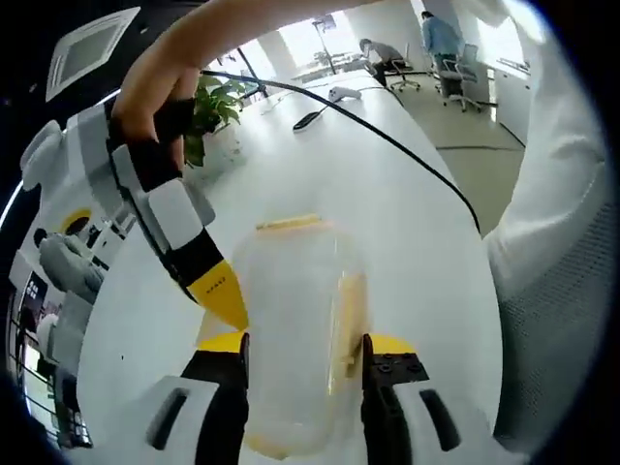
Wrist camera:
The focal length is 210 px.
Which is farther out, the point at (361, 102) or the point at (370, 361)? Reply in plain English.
The point at (361, 102) lies farther out.
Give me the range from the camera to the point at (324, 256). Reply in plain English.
About 233 millimeters from the camera.
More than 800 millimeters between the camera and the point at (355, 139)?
No
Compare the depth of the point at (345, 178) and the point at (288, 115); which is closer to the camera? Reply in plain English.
The point at (345, 178).
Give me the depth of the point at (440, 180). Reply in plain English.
Its depth is about 233 millimeters.
